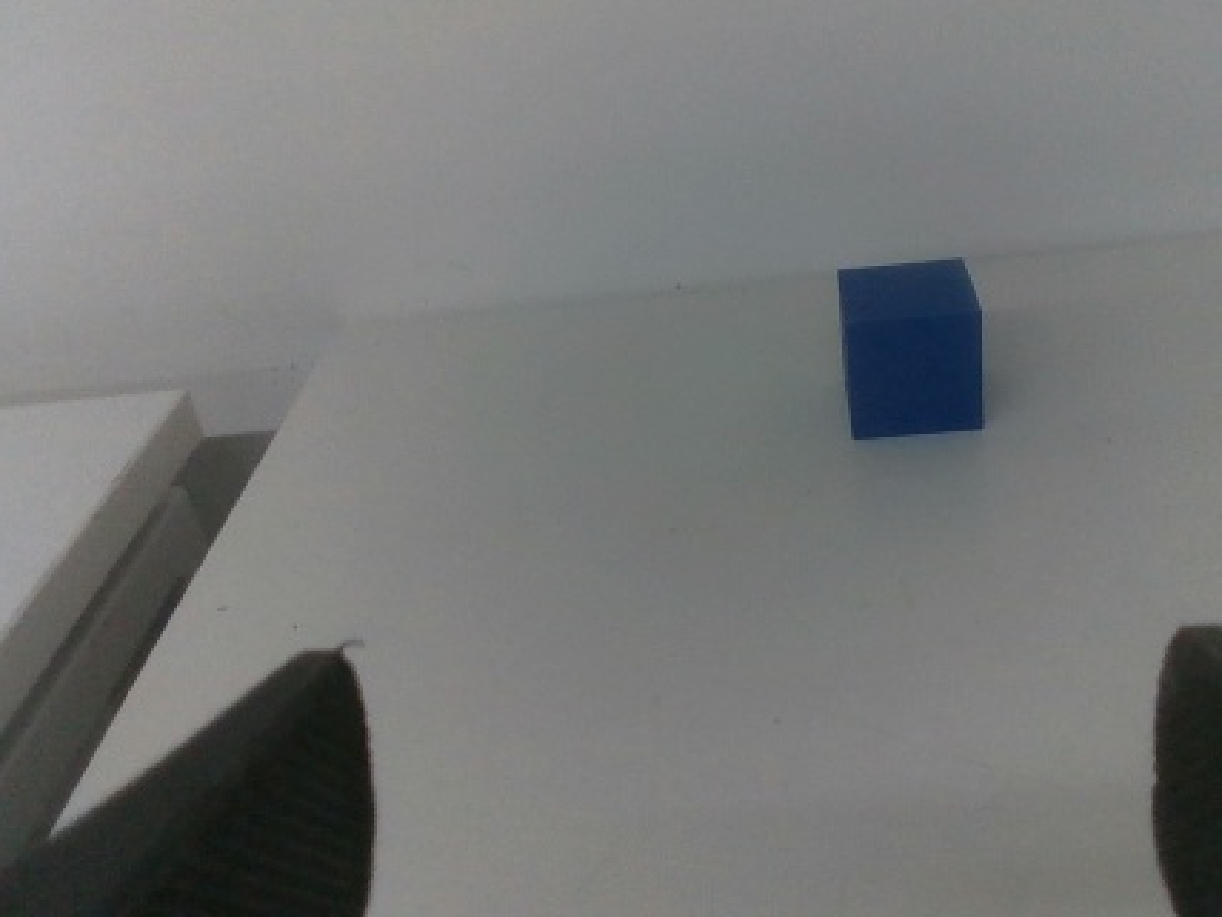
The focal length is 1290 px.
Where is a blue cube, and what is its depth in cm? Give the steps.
Pixel: (906, 301)
Edges: (906, 263), (921, 431)
Size in pixels = sqrt((921 - 906)^2 + (431 - 263)^2) = 169 px
Actual size ≈ 6.7 cm
Distance from the camera = focal length * actual size / size in pixels = 1290 * 6.7 / 169 = 51.1 cm
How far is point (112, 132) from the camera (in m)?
0.619
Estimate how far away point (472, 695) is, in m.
0.413
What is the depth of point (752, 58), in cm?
60.0
